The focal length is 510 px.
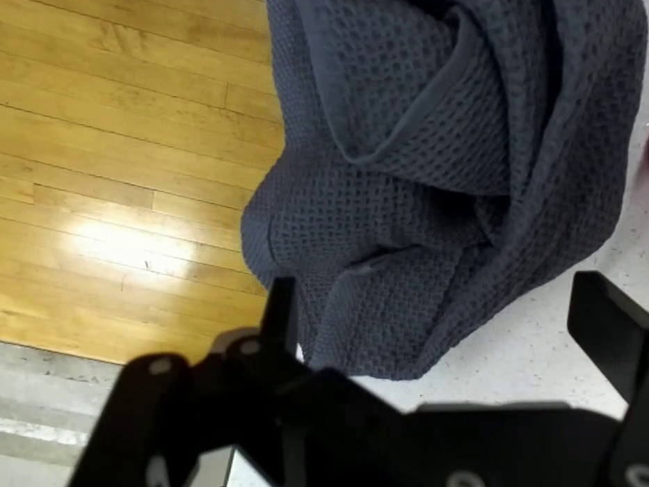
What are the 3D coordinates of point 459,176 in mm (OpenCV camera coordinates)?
(50, -25, 188)

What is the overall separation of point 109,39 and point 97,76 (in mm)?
85

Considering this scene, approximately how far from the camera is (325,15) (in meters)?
0.18

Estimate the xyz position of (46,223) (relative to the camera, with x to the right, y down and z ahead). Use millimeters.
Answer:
(-677, -49, 1260)

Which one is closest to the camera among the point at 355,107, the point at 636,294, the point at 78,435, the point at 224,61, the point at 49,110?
the point at 355,107

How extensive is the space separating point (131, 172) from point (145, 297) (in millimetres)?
353

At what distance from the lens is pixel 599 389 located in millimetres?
311

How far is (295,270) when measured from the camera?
10.11 inches

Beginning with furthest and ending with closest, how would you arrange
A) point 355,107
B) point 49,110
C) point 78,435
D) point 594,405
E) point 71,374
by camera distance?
point 78,435, point 71,374, point 49,110, point 594,405, point 355,107

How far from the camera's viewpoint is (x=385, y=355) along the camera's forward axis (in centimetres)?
27.1

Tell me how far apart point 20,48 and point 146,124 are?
0.28 metres

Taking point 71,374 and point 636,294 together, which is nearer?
point 636,294

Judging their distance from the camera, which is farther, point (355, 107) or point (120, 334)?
point (120, 334)

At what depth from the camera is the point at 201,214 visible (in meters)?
1.23

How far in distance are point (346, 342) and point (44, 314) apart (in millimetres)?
1374

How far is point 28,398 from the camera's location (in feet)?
5.09

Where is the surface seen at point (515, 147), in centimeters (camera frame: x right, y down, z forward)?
(6.8, -3.4, 17.9)

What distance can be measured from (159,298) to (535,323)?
1.21m

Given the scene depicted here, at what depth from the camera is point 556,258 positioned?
0.707ft

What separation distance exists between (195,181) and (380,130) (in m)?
1.06

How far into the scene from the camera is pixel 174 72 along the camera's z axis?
1066mm

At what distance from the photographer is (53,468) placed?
171.0 centimetres
